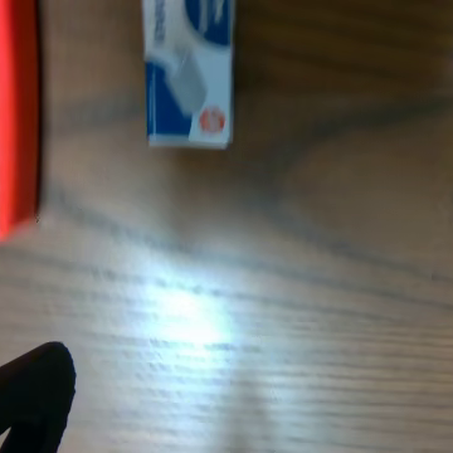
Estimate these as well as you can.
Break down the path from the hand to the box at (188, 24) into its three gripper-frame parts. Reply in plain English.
2.7cm to the left, 7.6cm up and 8.1cm forward in the gripper frame.
